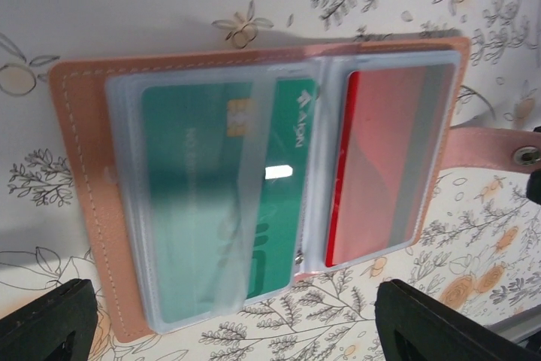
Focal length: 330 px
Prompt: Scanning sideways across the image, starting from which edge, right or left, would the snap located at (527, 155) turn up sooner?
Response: Right

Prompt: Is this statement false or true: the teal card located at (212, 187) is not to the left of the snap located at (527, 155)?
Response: False

